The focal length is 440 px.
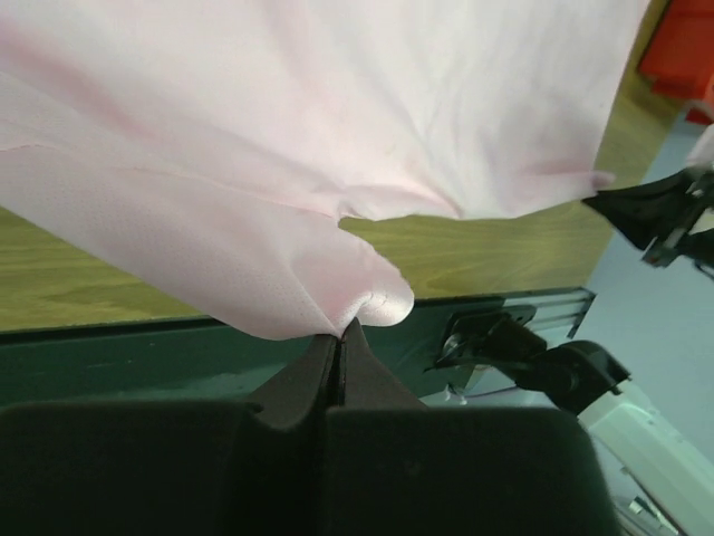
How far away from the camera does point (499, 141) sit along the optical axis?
38.2 cm

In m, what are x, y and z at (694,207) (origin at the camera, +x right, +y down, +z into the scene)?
(0.269, -0.053, 0.347)

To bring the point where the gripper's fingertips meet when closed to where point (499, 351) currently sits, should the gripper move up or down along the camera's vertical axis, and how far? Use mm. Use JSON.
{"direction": "down", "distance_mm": 72}

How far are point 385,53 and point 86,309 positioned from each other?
0.227 m

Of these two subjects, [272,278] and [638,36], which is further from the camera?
[638,36]

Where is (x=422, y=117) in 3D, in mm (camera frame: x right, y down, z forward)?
(45, -112, 315)

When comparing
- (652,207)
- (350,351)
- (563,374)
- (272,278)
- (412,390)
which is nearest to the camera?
(350,351)

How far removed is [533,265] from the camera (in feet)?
1.801

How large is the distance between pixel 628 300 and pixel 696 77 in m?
0.381

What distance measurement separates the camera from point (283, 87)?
0.244 m

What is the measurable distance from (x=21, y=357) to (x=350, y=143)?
22.0 centimetres

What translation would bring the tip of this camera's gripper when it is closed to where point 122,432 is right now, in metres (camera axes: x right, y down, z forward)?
(-0.012, -0.007, -0.117)

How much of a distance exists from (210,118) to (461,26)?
0.190 m

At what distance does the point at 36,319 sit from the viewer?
0.211 meters

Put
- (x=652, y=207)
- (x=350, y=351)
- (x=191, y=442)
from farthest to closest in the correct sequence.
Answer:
(x=652, y=207)
(x=350, y=351)
(x=191, y=442)

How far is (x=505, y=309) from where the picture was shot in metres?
0.548

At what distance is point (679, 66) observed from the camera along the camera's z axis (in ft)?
1.474

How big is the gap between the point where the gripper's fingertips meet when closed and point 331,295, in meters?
0.012

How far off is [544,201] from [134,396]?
39.1 centimetres

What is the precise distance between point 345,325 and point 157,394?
0.199m

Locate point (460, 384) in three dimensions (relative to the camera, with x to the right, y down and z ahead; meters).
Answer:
(0.131, 0.145, 0.570)

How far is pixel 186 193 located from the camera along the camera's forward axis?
23.2 centimetres

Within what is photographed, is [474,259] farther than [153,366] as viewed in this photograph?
Yes

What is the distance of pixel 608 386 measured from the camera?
0.426 m

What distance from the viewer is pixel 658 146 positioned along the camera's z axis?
631mm

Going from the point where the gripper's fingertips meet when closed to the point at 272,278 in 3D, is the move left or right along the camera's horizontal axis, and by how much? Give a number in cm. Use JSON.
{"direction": "left", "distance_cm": 2.3}
